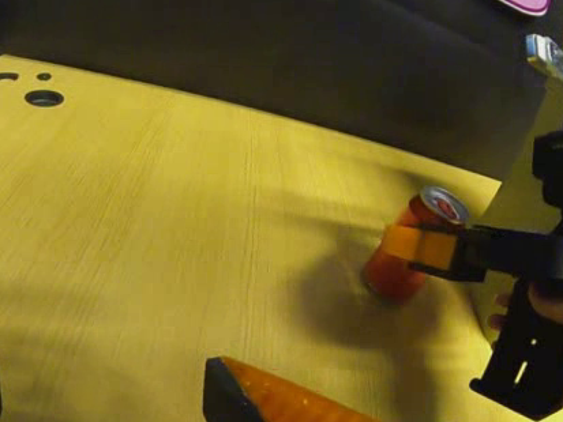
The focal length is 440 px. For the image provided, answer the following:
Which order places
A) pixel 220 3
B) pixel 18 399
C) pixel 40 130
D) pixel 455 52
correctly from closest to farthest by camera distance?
pixel 18 399
pixel 40 130
pixel 220 3
pixel 455 52

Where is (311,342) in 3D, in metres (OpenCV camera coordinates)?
(0.032, 0.122, 0.355)

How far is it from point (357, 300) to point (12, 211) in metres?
0.338

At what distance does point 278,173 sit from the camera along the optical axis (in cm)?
54.8

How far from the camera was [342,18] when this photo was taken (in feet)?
1.737

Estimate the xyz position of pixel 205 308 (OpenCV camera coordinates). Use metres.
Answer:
(-0.057, 0.089, 0.340)

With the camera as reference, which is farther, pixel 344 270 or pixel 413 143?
pixel 413 143

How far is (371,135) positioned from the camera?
27.03 inches

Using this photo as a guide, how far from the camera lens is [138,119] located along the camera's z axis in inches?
21.23

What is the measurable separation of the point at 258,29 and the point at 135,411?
20.25 inches

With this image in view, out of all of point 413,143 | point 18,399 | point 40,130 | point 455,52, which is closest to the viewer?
point 18,399

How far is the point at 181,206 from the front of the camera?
0.431 metres

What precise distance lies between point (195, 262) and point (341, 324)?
0.485 feet

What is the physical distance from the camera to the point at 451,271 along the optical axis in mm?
319

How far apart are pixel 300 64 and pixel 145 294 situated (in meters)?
0.421

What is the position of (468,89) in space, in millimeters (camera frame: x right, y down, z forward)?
(304, -191, 609)

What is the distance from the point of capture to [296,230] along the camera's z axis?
468mm

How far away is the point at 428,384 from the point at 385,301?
109mm

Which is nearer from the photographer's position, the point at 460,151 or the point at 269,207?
the point at 269,207

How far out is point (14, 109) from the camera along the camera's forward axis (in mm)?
459

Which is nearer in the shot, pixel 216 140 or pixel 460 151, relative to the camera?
pixel 216 140

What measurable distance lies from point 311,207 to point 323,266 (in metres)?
0.100

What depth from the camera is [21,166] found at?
15.06 inches
